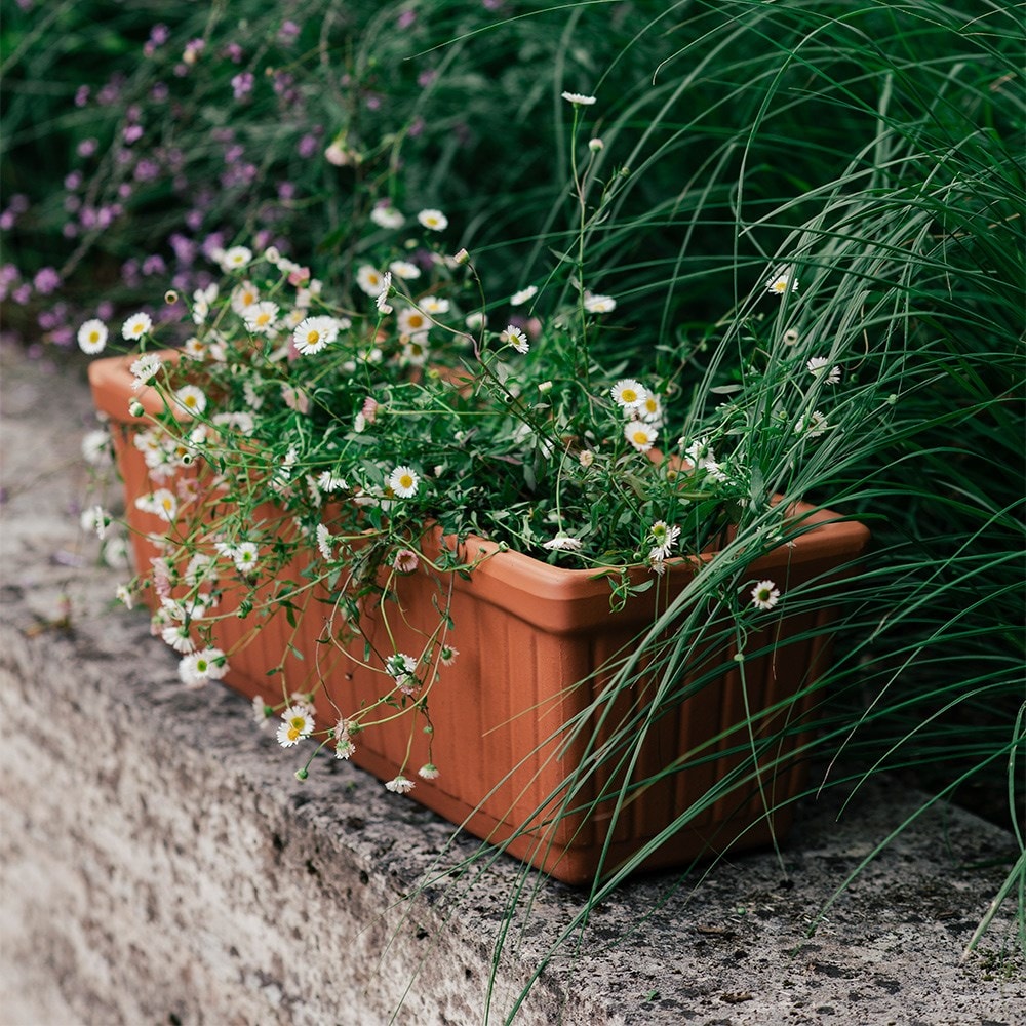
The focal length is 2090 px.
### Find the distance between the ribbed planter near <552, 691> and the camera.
37 in from the camera.

